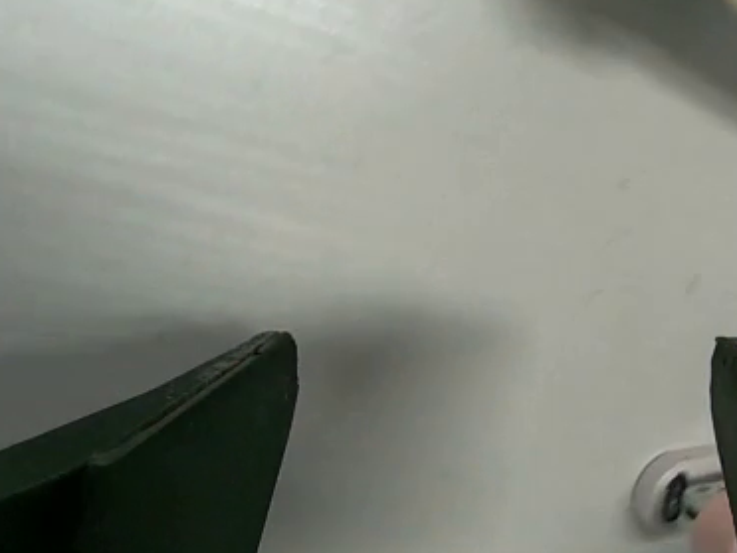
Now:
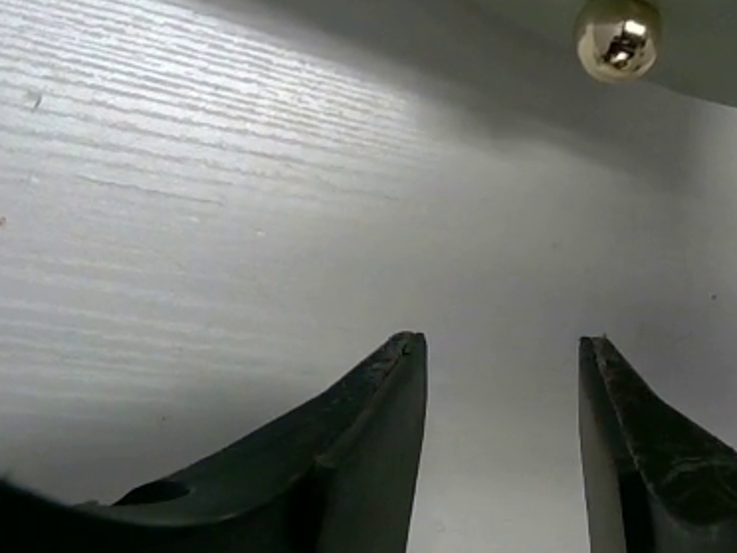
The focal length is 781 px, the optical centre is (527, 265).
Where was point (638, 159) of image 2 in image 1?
[732, 98]
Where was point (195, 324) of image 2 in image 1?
[207, 227]
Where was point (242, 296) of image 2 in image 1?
[266, 201]
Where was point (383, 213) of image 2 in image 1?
[442, 122]
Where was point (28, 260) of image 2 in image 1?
[10, 127]
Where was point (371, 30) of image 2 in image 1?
out of view
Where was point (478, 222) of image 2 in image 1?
[546, 148]
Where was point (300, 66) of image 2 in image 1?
out of view
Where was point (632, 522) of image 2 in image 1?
on the gripper
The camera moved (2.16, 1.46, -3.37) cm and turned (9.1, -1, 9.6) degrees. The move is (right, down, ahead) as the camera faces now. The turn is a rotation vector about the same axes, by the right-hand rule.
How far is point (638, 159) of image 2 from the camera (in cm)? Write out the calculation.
Same point in image 1: (732, 98)
Lens distortion: small
Corrected for the turn = (732, 98) rotated by (-9.1, 1, -9.6) degrees = (722, 191)
Shift in x = 722 - 638 = 84 px
Pixels from centre = 722 - 527 = 195 px
Depth = (focal length · move right - pixels from centre · move ahead) / shift = (781 · 2.16 - 195 · (-3.37)) / 84 = (1686.96 - (-657.15)) / 84 = 2344.11 / 84 = 27.9 cm
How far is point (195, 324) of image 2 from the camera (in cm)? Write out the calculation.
Same point in image 1: (207, 227)
Lens distortion: small
Corrected for the turn = (207, 227) rotated by (-9.1, 1, -9.6) degrees = (228, 404)
Shift in y = 404 - 324 = 80 px
Pixels from centre = 404 - 265 = 139 px
Depth = (focal length · move down - pixels from centre · move ahead) / shift = (781 · 1.46 - 139 · (-3.37)) / 80 = (1140.26 - (-468.43)) / 80 = 1608.69 / 80 = 20.1 cm
